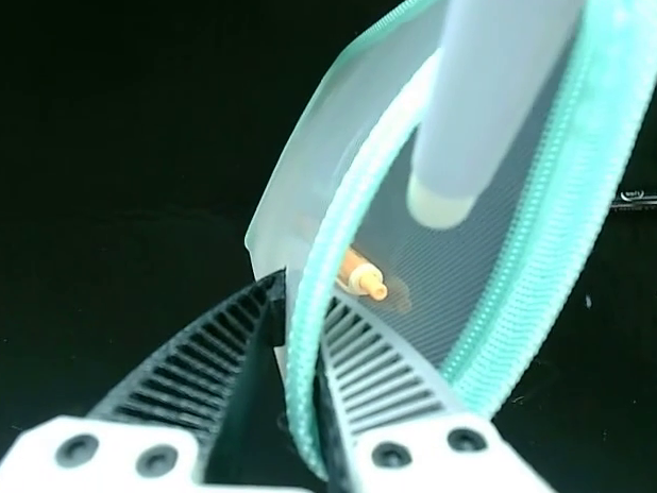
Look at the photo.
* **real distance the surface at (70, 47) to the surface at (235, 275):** 19.0 cm
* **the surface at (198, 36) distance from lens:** 30.3 cm
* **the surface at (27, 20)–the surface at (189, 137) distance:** 14.8 cm
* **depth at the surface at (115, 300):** 31.2 cm
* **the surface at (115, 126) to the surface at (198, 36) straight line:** 7.9 cm
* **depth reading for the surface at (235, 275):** 29.7 cm
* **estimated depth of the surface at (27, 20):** 32.7 cm
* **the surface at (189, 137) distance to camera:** 30.3 cm
